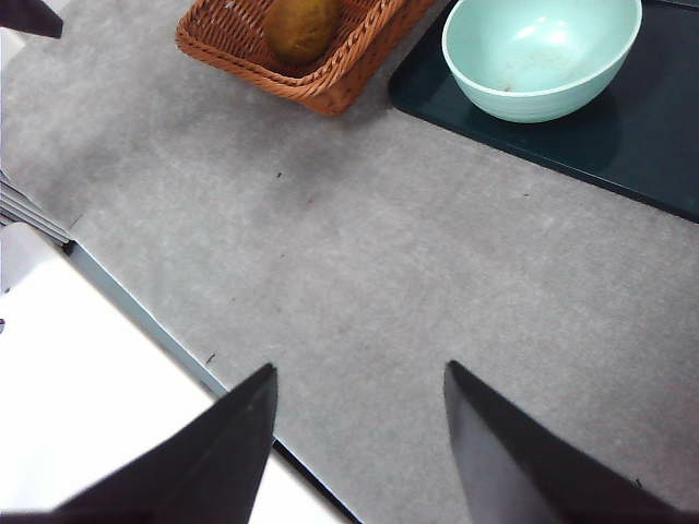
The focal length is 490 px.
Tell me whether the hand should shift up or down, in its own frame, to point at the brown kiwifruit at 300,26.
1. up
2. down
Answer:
1
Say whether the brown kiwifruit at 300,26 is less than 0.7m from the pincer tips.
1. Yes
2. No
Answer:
1
